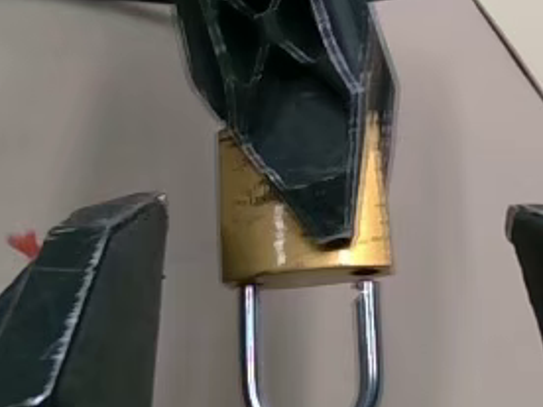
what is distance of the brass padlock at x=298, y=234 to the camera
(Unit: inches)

4.3in.

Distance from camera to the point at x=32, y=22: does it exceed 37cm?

No.

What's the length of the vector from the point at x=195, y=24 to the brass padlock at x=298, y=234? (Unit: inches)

1.4in.

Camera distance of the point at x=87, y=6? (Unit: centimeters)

27.0cm.

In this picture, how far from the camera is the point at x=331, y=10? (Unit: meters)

0.110m.

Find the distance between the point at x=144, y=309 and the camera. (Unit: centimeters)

10.1cm.

